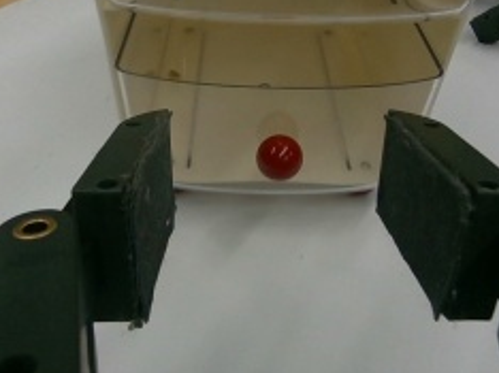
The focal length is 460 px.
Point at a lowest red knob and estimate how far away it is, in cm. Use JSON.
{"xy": [278, 156], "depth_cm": 17.5}
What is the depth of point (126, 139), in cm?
9.5
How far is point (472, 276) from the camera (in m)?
0.079
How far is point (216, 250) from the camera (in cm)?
20.9
